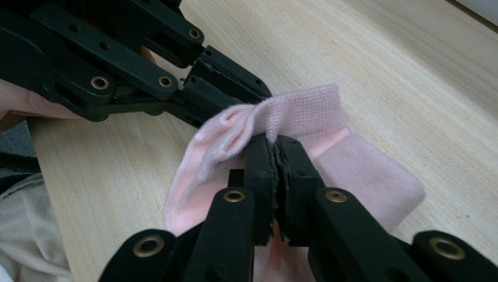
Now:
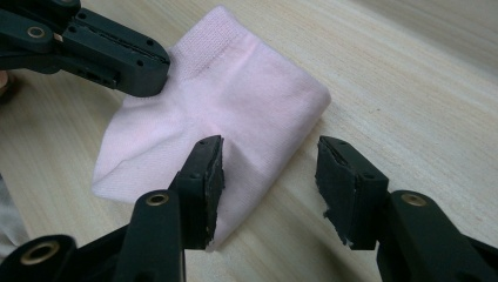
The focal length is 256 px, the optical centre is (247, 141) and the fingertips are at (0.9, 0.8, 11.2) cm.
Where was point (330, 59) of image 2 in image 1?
[415, 144]
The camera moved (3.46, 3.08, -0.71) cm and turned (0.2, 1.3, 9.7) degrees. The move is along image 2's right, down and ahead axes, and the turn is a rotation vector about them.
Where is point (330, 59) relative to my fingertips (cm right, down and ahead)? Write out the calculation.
In image 1: (415, 144)
Lens distortion: small
Without the rotation = (415, 144) rotated by (-0.2, -1.3, -9.7) degrees = (405, 117)
Shift in x = 405 - 330 = 75 px
Pixels from centre = 405 - 247 = 158 px
Depth = (focal length × move right - pixels from centre × move ahead) / shift = (256 × 3.46 - 158 × (-0.71)) / 75 = (885.76 - (-112.18)) / 75 = 997.94 / 75 = 13.3 cm
Right of the camera = (x - centre x) × depth / focal length = (330 - 247) × 13.3 / 256 = 4.3 cm
Down from the camera = (y - centre y) × depth / focal length = (59 - 141) × 13.3 / 256 = -4.3 cm
From the fingertips = (right, down, depth) - fingertips = (4.3, -4.3, 13.3) - (0.9, 0.8, 11.2) = (3.4, -5.1, 2.1) cm
Is that point where the fingertips would close? no
